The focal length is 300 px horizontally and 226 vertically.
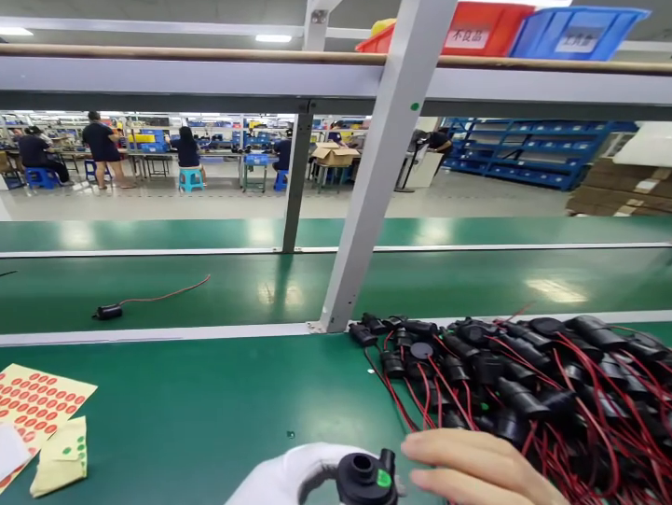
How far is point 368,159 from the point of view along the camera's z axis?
1.393ft

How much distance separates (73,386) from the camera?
0.358 meters

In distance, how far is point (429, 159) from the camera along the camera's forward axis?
19.180 feet

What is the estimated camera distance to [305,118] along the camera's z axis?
732 millimetres

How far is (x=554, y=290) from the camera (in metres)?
2.015

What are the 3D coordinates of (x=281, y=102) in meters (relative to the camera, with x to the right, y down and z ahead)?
(-0.125, -0.459, 0.676)

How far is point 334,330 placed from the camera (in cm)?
60.9

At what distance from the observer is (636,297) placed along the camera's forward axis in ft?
5.589

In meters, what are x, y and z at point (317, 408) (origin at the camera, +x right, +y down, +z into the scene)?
(-0.029, 0.302, 0.443)

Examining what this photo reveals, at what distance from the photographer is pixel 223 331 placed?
1.796 ft

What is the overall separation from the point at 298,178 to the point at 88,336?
70.4cm

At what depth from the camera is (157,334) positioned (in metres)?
0.492

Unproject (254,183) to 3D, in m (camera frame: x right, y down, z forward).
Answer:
(-1.357, -1.551, 4.834)
